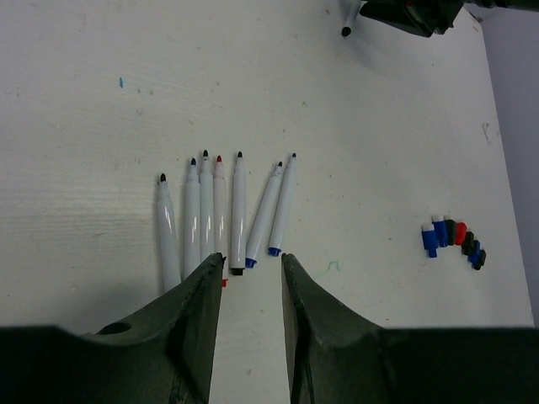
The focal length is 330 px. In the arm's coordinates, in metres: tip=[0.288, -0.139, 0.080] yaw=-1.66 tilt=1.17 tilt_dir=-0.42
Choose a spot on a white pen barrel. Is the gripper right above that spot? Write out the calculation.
White pen barrel: at (261, 225)
Where the gripper would land: (189, 263)
Offset right in the picture: about 0.053 m
Offset up in the picture: about 0.029 m
Picture right, in the arm's axes = (cos(yaw), sin(yaw)) = (cos(-1.66), sin(-1.66)) = (-0.089, -0.996)
Picture up, in the arm's axes = (-sin(yaw), cos(yaw)) = (0.996, -0.089)
Move = offset right * picture right + offset up * picture up = 0.053 * (-0.089, -0.996) + 0.029 * (0.996, -0.089) = (0.024, -0.055) m
New position = tip + move = (0.288, -0.139) + (0.024, -0.055) = (0.312, -0.194) m
Length of the move = sqrt(0.024^2 + (-0.055)^2) = 0.060 m
Lined up (within 0.02 m)? 0.060 >= 0.02, so no
